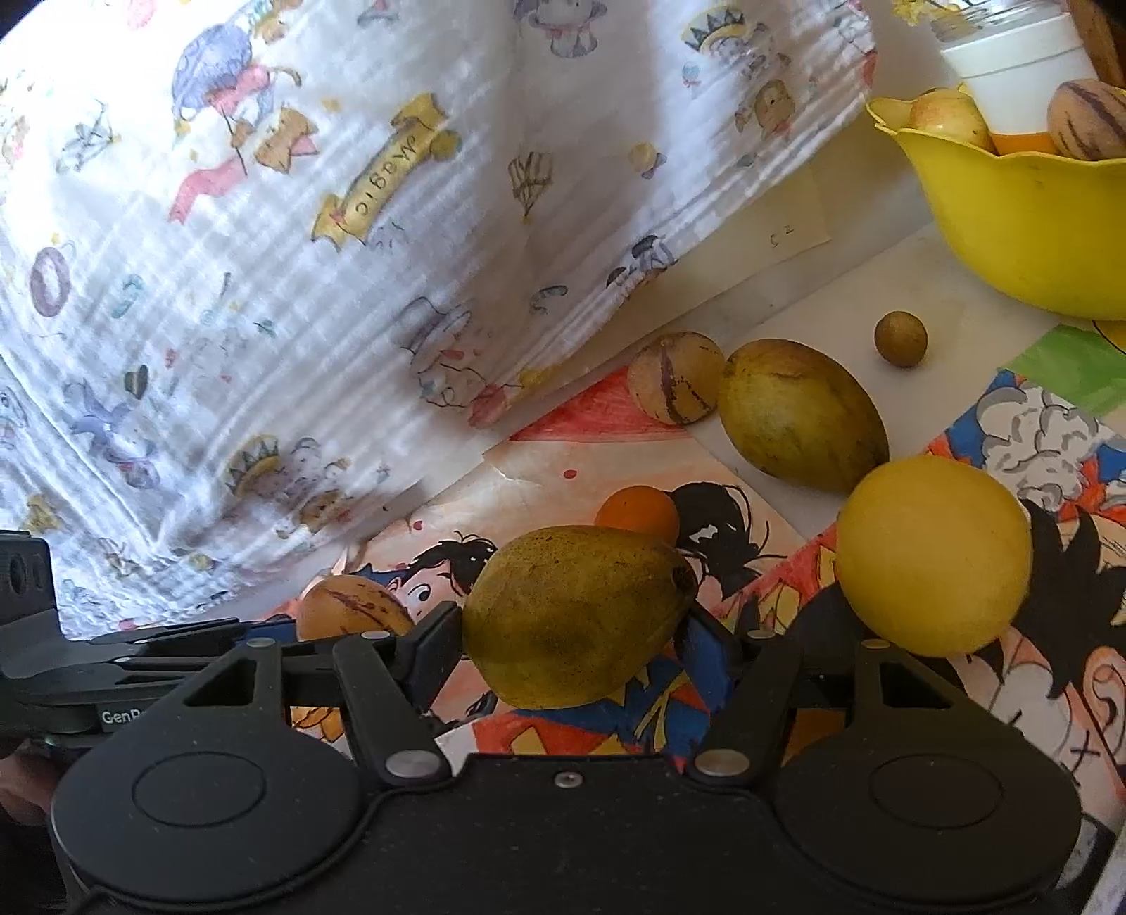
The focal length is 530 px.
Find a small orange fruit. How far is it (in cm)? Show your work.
Position in the image: (637, 514)
Edges: (605, 500), (679, 522)
Apparent span = sqrt((679 - 605)**2 + (522 - 500)**2) = 77 px
True span ~ 3.0 cm
Depth = focal length * true span / apparent span = 530 * 3.0 / 77 = 20.6 cm
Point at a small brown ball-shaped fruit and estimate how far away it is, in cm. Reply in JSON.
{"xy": [901, 338], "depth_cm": 19.8}
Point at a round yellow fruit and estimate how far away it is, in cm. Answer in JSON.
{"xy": [933, 553], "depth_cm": 10.5}
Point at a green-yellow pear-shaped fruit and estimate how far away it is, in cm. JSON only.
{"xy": [578, 616], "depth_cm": 12.0}
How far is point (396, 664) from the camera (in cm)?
10.0
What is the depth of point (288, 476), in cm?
22.8
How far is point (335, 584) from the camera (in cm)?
19.9
